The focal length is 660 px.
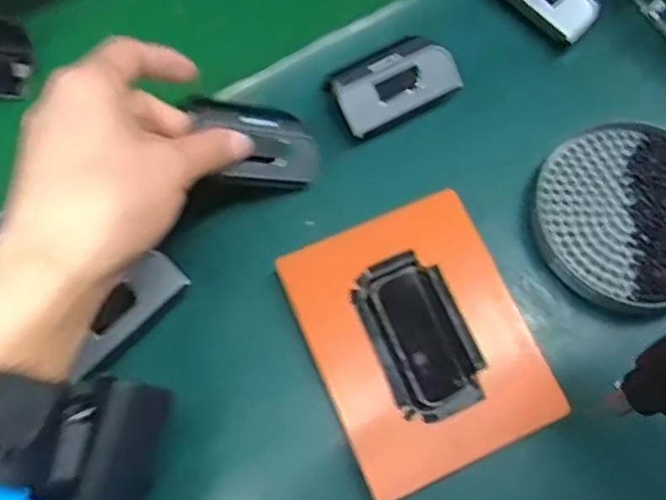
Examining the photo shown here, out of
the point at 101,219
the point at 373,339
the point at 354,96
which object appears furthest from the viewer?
the point at 354,96

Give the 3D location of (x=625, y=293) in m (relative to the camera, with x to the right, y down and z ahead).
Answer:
(0.165, 0.024, 0.362)

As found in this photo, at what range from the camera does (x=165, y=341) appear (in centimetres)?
38.0

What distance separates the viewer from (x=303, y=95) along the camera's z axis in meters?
0.419

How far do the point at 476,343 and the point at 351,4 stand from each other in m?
0.282

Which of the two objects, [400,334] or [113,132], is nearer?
[113,132]

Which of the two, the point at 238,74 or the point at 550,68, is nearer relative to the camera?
the point at 550,68

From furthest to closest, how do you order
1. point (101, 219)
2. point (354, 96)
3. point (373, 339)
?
1. point (354, 96)
2. point (373, 339)
3. point (101, 219)

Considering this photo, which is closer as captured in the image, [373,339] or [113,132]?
[113,132]

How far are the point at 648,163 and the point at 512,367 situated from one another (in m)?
0.154

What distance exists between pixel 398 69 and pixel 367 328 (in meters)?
0.157

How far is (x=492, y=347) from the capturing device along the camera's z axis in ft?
1.145

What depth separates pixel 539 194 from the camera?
15.06 inches

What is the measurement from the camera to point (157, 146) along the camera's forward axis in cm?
29.7

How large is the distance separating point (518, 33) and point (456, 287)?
0.183m

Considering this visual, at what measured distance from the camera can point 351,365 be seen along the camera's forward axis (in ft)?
1.140

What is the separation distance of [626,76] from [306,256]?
0.822ft

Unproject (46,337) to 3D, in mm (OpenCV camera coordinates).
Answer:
(-100, 31, 241)

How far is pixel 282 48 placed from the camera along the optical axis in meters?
0.524

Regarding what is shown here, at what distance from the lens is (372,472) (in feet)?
1.091

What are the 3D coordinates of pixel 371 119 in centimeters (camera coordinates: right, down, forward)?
(2.3, -7.8, 39.0)

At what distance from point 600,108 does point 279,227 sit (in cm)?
22.0

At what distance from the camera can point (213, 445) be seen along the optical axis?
361 mm
